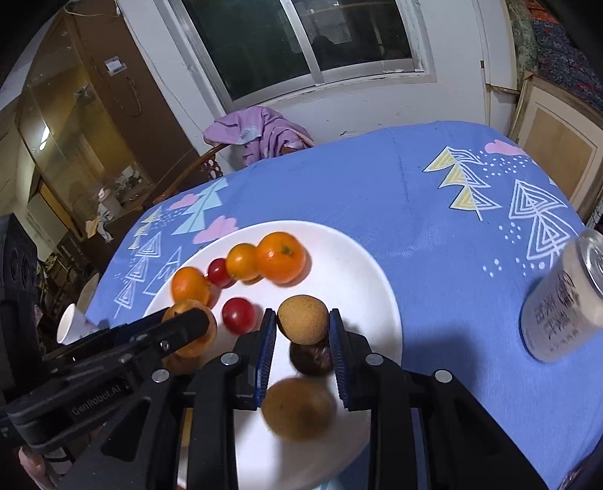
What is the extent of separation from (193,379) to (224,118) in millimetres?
1073

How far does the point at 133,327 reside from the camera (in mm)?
131

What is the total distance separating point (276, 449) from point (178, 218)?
1.364ft

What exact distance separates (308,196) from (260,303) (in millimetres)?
154

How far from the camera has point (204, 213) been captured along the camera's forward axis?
14.71 inches

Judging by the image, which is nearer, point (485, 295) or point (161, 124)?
point (485, 295)

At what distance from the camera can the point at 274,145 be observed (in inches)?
30.92

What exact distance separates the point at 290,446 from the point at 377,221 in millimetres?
218

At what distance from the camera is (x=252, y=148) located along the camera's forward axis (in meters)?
0.869

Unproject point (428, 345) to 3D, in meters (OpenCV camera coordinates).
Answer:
(0.093, 0.065, 0.145)

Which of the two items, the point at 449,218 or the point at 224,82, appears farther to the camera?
the point at 224,82

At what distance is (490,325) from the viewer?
13.1cm

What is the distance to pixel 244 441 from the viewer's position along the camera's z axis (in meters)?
0.128

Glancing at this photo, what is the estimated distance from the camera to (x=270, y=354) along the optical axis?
96 millimetres

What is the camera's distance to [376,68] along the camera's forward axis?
0.842m

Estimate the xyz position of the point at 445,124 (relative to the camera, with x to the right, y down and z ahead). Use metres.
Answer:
(0.252, -0.235, 0.304)

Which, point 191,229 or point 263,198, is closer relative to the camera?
point 263,198

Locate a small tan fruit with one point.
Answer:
[303,320]
